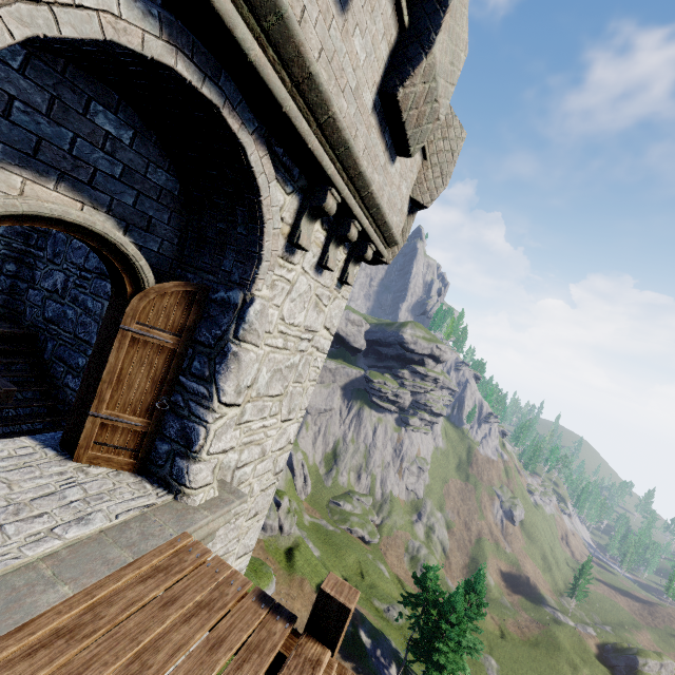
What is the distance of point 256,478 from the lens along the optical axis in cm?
625

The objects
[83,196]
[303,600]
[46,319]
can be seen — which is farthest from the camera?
[303,600]

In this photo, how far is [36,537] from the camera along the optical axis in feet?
9.99

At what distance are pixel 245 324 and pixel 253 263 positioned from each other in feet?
2.49

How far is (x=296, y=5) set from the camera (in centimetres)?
271

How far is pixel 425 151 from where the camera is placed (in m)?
6.55

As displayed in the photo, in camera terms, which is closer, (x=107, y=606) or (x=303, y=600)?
(x=107, y=606)

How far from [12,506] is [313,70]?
5.02 meters

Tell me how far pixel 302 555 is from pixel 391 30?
46787mm

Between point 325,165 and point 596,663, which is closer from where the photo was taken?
point 325,165

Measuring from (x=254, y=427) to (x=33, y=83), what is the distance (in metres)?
4.64

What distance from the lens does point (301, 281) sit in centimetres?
520

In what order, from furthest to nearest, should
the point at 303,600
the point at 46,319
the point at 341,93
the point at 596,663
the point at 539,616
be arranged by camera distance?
1. the point at 539,616
2. the point at 596,663
3. the point at 303,600
4. the point at 46,319
5. the point at 341,93

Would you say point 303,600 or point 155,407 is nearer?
point 155,407

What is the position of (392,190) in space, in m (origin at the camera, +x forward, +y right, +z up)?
(5.93, 0.97, 2.59)

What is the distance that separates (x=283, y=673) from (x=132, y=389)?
338 cm

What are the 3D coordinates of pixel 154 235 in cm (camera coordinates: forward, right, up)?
(416, -226, 126)

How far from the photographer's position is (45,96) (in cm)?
289

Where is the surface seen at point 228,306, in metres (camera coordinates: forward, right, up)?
(4.26, -1.38, 0.39)

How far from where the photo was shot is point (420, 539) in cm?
7331

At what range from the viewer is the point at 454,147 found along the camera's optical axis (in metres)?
7.02

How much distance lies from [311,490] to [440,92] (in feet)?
243

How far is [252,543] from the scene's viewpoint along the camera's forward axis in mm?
7180
